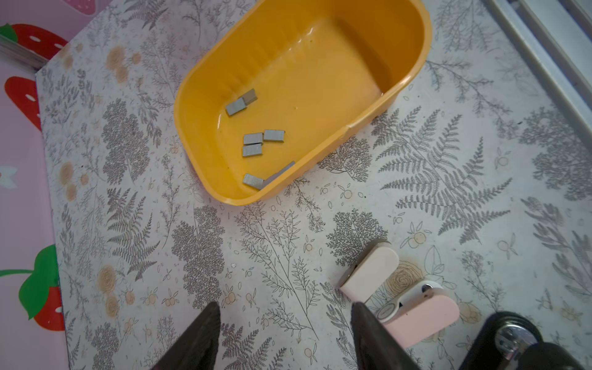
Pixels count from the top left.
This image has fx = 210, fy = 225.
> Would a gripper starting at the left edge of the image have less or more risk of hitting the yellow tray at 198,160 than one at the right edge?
more
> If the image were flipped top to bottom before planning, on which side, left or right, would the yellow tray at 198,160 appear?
left
